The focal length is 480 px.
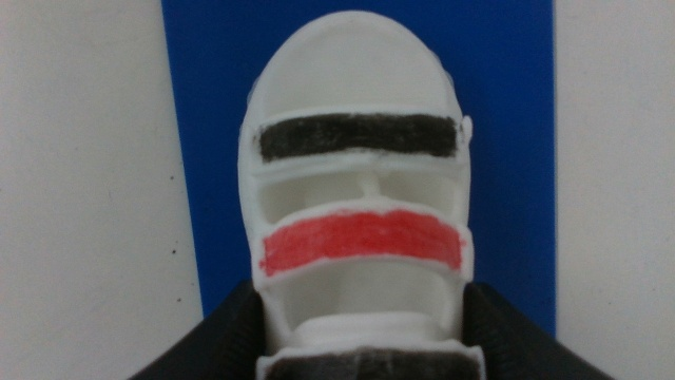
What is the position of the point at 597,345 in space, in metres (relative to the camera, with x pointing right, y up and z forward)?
(0.075, -0.043, 0.134)

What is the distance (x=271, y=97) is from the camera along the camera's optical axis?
104 millimetres

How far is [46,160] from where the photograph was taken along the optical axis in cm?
12.9

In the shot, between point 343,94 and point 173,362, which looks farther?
point 343,94

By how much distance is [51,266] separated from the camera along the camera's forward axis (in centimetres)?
13.1

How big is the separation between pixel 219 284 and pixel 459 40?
94 millimetres

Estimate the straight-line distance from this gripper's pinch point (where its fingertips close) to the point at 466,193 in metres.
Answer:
0.045

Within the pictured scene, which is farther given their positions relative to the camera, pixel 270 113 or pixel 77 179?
pixel 77 179

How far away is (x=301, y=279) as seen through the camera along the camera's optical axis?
0.095m

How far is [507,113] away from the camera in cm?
13.0

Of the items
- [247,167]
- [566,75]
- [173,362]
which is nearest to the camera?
[173,362]

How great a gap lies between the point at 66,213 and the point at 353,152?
8.5 centimetres

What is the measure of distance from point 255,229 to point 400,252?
3.1cm

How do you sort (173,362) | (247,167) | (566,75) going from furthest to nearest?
(566,75) → (247,167) → (173,362)

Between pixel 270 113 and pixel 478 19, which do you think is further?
pixel 478 19

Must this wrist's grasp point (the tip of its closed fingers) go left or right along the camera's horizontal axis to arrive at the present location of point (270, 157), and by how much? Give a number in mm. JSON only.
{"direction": "left", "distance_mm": 20}

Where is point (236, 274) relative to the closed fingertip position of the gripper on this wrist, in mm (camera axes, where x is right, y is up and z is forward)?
(-34, 9, 16)

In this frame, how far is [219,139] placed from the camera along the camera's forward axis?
0.131m

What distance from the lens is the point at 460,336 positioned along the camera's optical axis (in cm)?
10.2

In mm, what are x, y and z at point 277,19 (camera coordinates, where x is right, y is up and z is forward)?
(-14, 46, 128)

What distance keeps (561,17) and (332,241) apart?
0.086 meters

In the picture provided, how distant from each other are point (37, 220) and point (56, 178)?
0.013 m

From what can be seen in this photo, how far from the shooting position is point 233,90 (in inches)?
5.10

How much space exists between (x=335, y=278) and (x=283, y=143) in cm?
2.9

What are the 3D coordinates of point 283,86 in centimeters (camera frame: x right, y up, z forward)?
(-1.0, 2.3, 10.4)

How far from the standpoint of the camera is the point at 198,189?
0.132m
